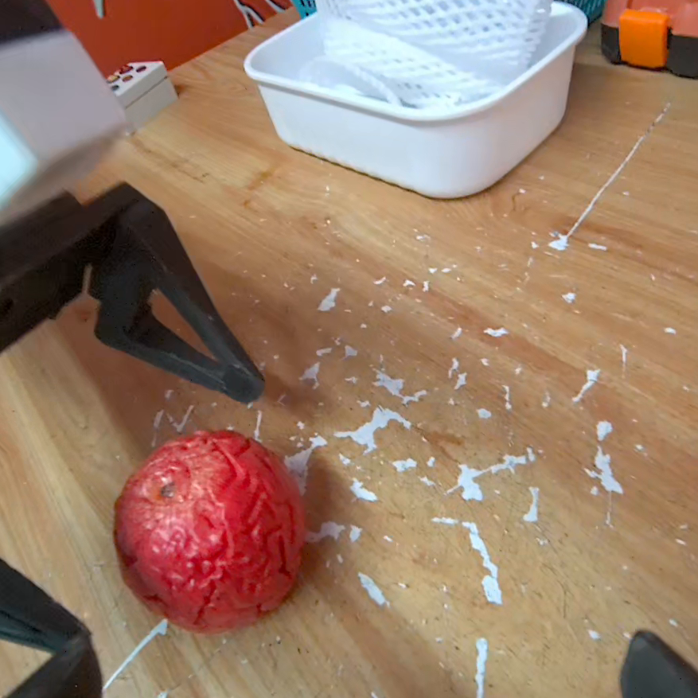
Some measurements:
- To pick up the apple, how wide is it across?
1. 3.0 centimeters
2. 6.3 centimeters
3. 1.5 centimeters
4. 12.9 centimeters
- 2
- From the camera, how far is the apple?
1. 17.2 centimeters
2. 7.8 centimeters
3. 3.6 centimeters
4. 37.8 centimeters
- 1
